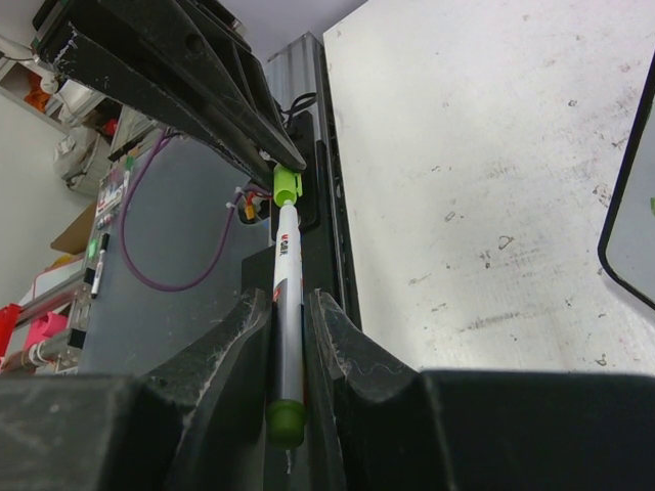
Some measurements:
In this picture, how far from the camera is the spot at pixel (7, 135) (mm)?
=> 2408 millimeters
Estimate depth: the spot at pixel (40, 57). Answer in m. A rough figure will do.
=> 0.18 meters
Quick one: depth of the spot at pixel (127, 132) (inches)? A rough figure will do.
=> 40 inches
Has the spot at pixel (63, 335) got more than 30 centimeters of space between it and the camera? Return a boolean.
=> True
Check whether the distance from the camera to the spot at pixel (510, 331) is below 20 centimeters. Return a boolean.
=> False
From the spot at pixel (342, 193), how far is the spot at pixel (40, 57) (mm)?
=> 382 millimeters
